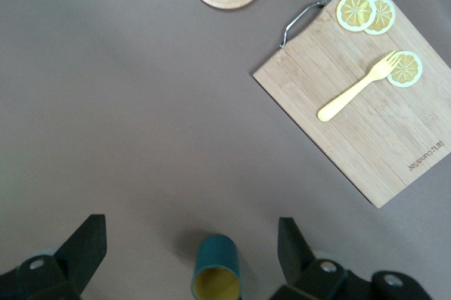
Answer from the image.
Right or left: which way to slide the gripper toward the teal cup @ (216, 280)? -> right
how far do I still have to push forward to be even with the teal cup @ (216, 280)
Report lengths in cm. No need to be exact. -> 34 centimeters
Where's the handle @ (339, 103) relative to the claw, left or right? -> right
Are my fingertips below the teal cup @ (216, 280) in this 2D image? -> no
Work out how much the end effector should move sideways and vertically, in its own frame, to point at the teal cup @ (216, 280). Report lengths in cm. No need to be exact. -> right: 2 centimeters, down: 25 centimeters
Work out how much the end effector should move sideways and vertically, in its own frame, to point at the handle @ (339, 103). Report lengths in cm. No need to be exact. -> right: 22 centimeters, up: 6 centimeters
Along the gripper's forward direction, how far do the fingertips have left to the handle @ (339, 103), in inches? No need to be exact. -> 13 inches
